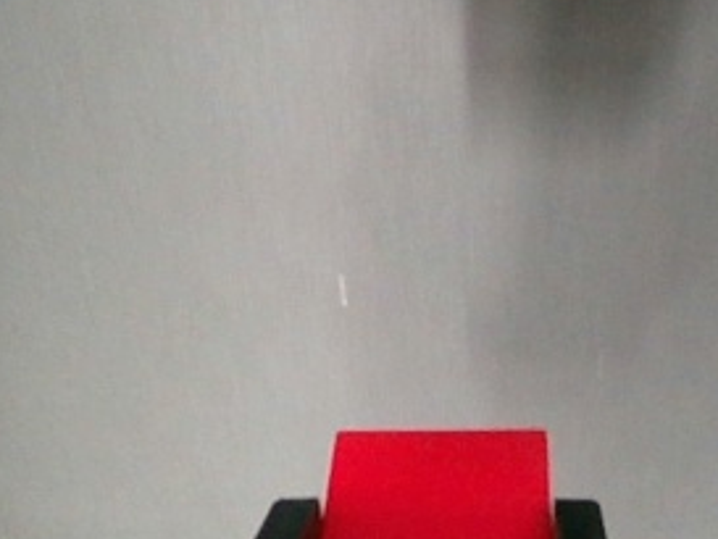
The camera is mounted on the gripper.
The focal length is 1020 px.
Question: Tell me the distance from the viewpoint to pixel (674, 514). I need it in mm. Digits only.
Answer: 300

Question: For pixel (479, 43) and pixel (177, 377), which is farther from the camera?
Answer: pixel (177, 377)

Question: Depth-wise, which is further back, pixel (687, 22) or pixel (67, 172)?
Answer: pixel (67, 172)

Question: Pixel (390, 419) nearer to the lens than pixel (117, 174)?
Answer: No

